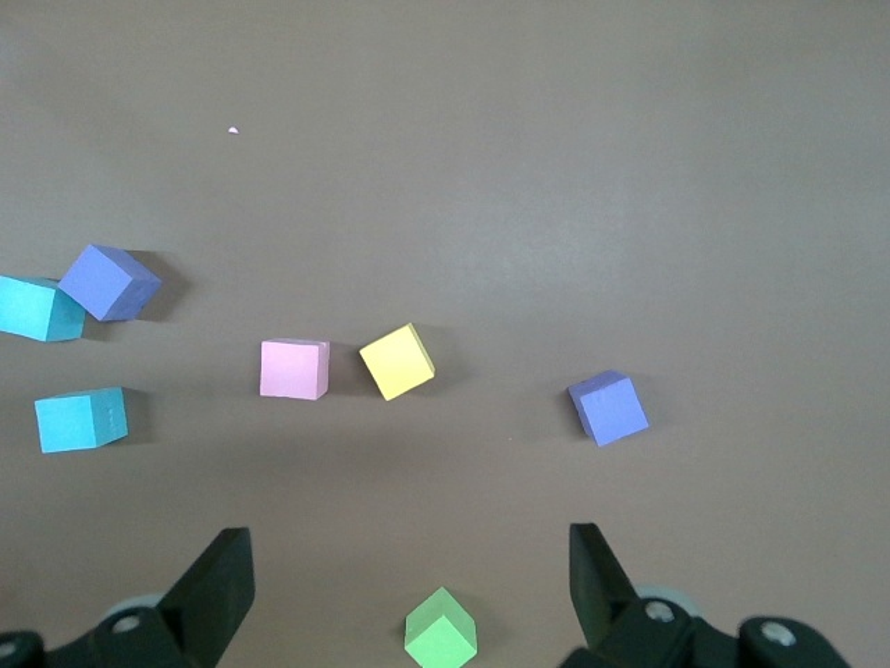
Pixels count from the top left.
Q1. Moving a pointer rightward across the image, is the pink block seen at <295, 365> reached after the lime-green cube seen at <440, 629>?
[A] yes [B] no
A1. [B] no

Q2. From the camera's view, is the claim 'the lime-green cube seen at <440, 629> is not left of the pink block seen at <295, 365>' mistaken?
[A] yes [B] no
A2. [B] no

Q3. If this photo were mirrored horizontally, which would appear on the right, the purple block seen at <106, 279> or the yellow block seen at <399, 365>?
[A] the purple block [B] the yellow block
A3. [A] the purple block

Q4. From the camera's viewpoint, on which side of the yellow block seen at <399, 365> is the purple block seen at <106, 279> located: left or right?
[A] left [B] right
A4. [A] left

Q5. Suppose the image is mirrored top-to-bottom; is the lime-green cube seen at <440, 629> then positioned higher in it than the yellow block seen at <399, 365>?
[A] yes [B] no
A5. [A] yes

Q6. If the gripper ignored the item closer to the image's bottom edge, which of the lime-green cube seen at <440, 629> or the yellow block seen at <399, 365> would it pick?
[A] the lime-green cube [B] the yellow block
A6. [B] the yellow block

